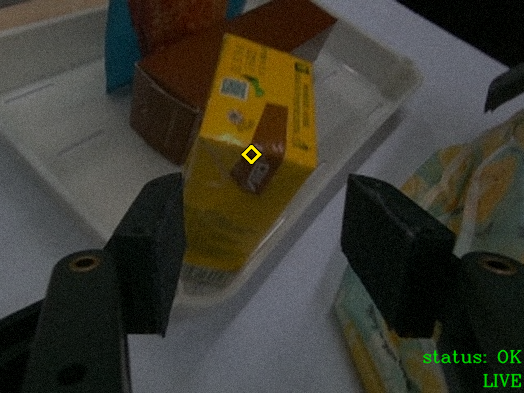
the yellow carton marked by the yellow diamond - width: 3.9 cm
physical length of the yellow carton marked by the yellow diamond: 11.8 cm
